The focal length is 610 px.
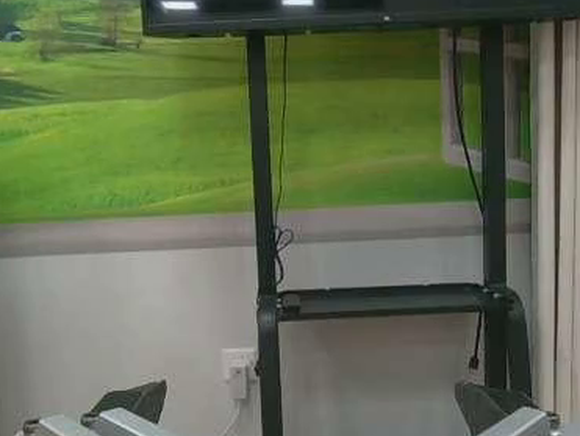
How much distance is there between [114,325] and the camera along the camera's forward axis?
1.54 m

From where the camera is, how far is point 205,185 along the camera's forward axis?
1.51 m

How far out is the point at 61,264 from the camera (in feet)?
5.03

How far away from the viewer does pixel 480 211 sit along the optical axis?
4.919ft

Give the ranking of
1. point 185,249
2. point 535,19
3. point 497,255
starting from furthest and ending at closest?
1. point 185,249
2. point 497,255
3. point 535,19

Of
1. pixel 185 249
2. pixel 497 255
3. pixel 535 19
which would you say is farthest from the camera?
pixel 185 249

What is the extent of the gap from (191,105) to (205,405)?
0.76 meters

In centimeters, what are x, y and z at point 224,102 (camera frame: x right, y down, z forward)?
(-15.9, -27.8, 149.7)

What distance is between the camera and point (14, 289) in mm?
1540

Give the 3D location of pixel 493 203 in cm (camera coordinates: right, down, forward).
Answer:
(45.3, -3.0, 137.4)

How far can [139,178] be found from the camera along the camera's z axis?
1.51 metres

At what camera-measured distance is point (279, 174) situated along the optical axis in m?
1.50

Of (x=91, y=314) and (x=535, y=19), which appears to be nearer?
(x=535, y=19)

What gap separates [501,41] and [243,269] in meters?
0.79

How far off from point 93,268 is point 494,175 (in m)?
0.99

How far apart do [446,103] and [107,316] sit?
38.94 inches

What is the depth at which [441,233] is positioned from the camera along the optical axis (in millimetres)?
1504

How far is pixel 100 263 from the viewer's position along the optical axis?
5.020 ft

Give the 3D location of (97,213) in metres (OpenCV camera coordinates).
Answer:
(-0.479, -0.011, 1.522)

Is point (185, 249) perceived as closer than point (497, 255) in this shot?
No

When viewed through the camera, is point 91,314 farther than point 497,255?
Yes

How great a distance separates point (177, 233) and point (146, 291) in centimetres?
16.8

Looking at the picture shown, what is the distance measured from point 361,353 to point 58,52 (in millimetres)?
1052
